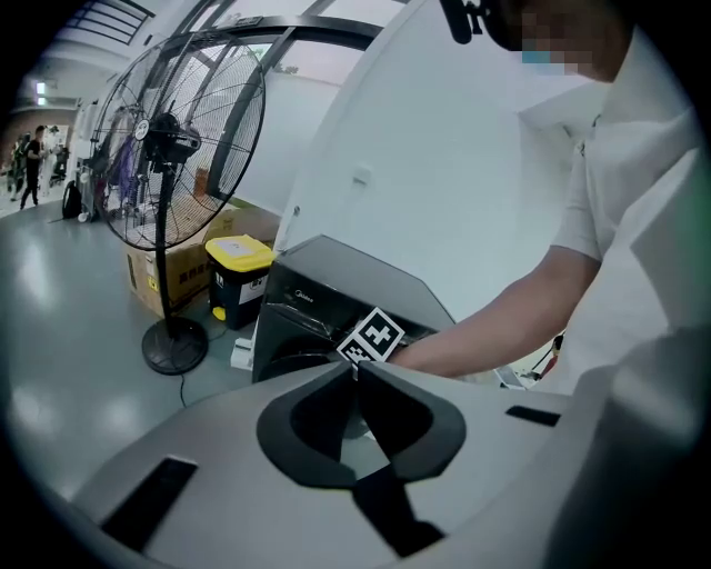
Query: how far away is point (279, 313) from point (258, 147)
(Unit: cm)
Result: 152.5 cm
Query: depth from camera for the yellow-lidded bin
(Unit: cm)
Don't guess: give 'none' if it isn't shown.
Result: 83.3 cm
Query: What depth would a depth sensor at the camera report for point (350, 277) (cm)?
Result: 47.4 cm
